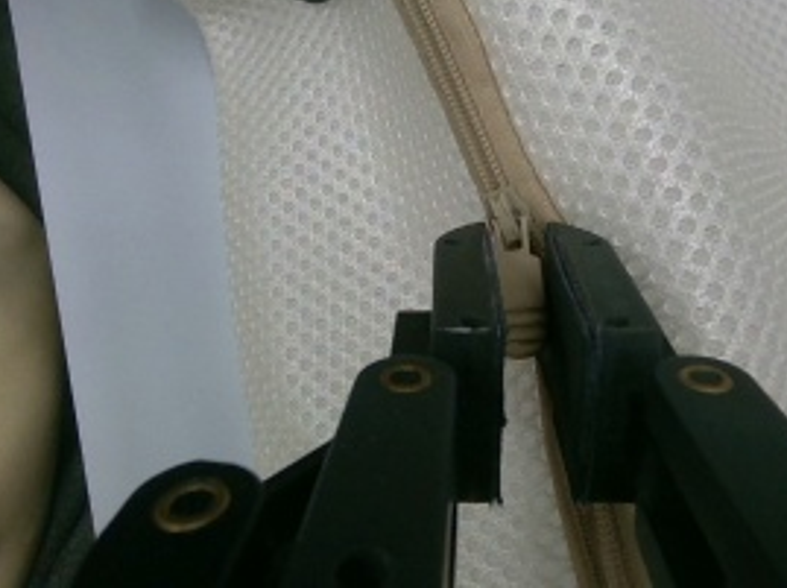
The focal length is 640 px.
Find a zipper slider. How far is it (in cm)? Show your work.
Position in the image: (519, 273)
Edges: (507, 187), (530, 355)
Size in pixels = √((530 − 507)² + (355 − 187)²) = 170 px
Real size ≈ 2.6 cm
Distance from the camera = focal length × real size / size in pixels = 640 × 2.6 / 170 = 9.8 cm
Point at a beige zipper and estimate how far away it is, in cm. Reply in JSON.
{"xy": [519, 209], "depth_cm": 9.8}
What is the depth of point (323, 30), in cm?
13.6
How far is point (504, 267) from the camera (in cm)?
9.4
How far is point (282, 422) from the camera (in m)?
0.12
